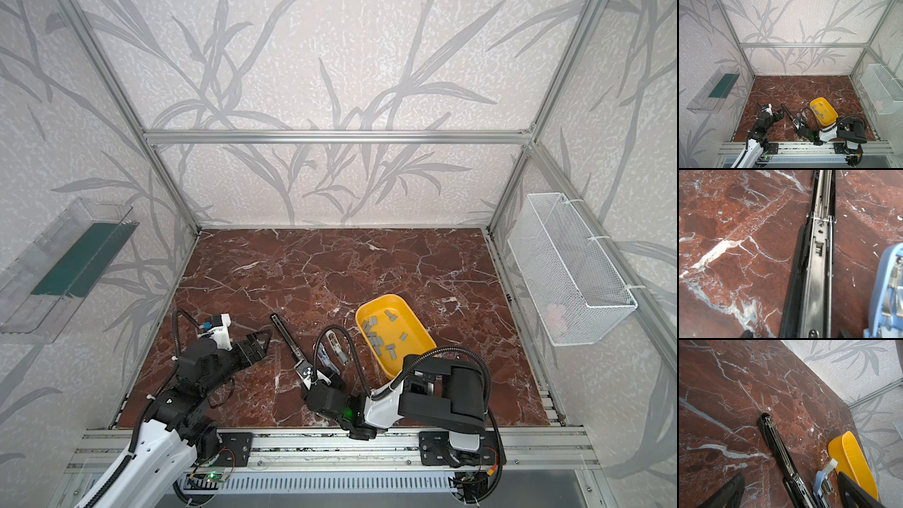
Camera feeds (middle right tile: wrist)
range to the small blue stapler @ <899, 288> from gripper tips (cm) = 7.7
